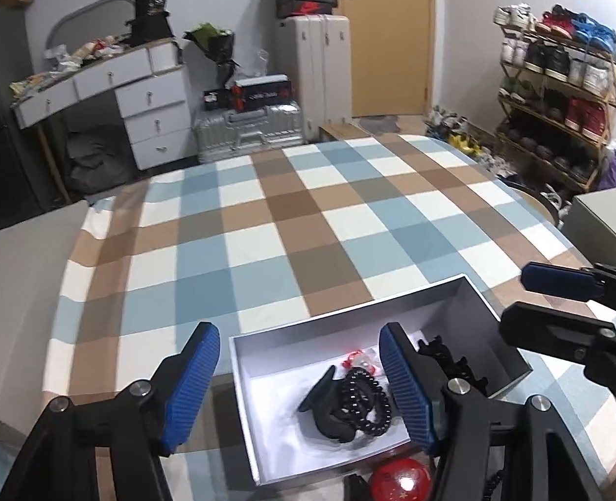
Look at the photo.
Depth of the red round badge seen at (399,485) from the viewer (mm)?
147 mm.
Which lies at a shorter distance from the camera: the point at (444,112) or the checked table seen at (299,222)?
The checked table seen at (299,222).
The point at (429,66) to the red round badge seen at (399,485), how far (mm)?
2446 mm.
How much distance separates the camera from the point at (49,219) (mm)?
344 mm.
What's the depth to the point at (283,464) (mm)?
169 mm.
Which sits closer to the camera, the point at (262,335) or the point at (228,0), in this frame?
The point at (262,335).
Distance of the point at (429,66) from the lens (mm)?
1841 mm.
